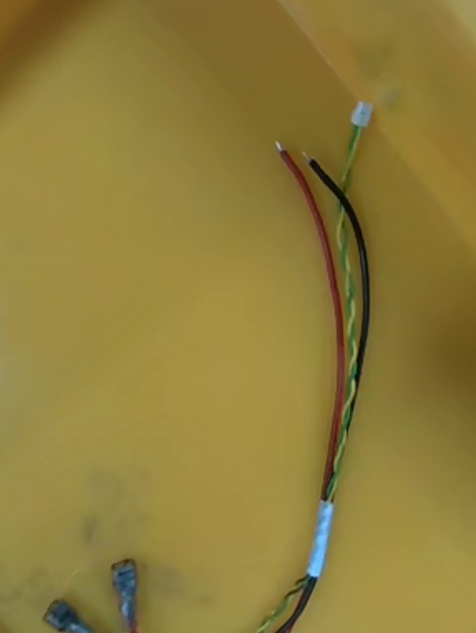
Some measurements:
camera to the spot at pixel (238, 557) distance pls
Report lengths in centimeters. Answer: 19.4 centimeters
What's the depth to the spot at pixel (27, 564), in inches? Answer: 7.6 inches
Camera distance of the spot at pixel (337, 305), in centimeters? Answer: 18.4 centimeters
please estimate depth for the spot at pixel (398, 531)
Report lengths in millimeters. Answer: 194 millimeters
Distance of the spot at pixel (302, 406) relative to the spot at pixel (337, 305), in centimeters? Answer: 3.1 centimeters
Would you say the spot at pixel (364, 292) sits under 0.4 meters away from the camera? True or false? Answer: true
